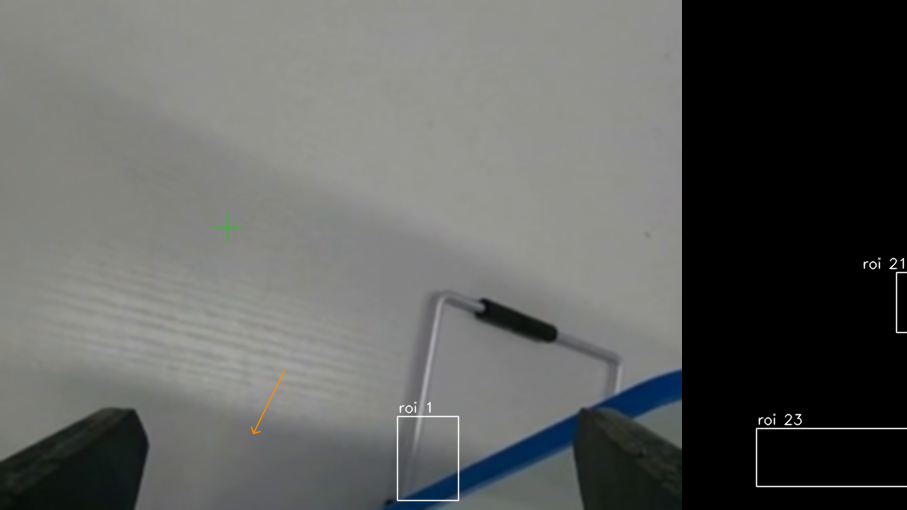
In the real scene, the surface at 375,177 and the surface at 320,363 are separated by nine centimetres, point to point.
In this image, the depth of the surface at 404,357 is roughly thirty-seven centimetres.
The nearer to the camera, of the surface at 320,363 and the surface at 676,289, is the surface at 320,363.
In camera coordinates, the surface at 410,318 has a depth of thirty-seven centimetres.
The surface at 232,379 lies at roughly thirty-one centimetres from the camera.
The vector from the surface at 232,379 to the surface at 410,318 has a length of ten centimetres.
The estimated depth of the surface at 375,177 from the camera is thirty-seven centimetres.
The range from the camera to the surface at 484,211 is forty centimetres.
